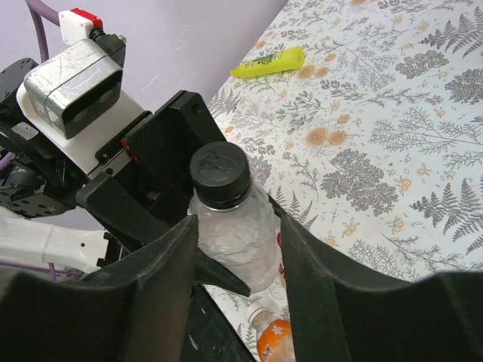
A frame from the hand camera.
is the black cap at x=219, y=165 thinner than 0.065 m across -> yep
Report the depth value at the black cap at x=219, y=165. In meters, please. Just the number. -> 0.146
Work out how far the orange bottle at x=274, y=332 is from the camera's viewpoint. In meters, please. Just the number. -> 0.354
